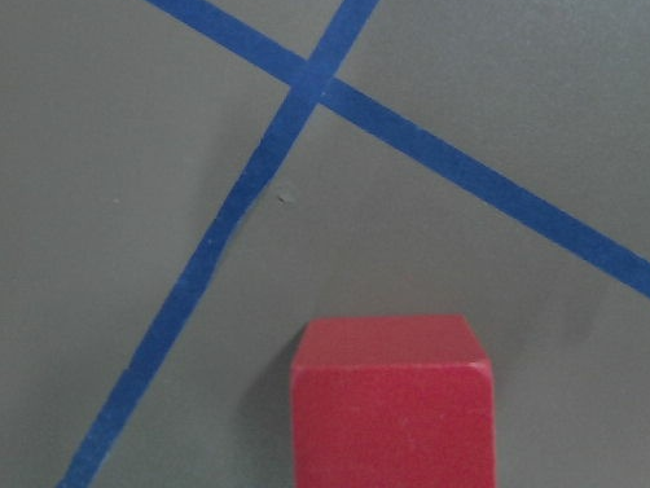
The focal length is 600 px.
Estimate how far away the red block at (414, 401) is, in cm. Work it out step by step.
Actual size ≈ 4.9 cm
Edges: (293, 401), (491, 401)
Apparent size = 491 - 293 = 198 px
Distance = focal length * actual size / apparent size = 600 * 4.9 / 198 = 14.8 cm
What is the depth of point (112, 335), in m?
0.204
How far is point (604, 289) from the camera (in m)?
0.193
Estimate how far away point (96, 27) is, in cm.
19.8
